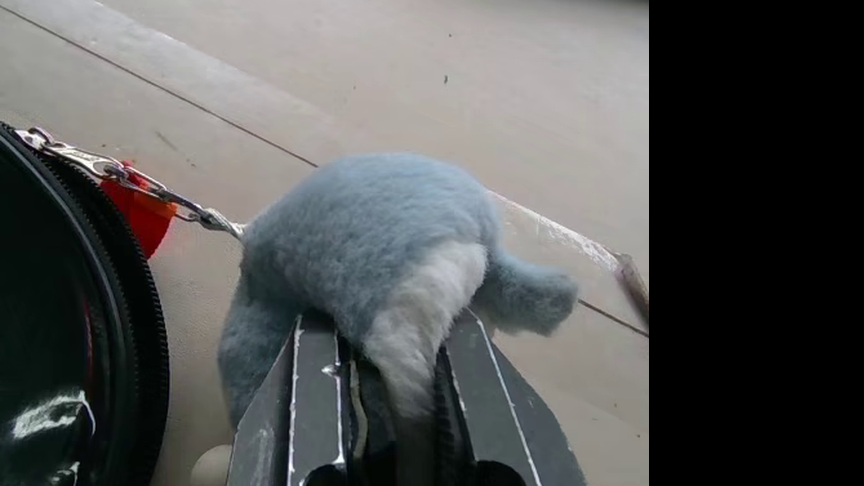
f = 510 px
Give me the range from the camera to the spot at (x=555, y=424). Approx. 6.1cm.
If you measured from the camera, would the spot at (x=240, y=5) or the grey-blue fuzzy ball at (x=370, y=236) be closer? The grey-blue fuzzy ball at (x=370, y=236).
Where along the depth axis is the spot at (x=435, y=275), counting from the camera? Approx. 7.1cm.
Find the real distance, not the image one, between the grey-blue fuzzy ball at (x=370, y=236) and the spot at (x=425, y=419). Approx. 2.7cm.
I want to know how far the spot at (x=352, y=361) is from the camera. Approx. 6.9cm.
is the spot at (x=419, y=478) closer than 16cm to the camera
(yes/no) Yes.
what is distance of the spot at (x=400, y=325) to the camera Approx. 6.8cm.
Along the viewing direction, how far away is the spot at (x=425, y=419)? Approx. 6.5cm.
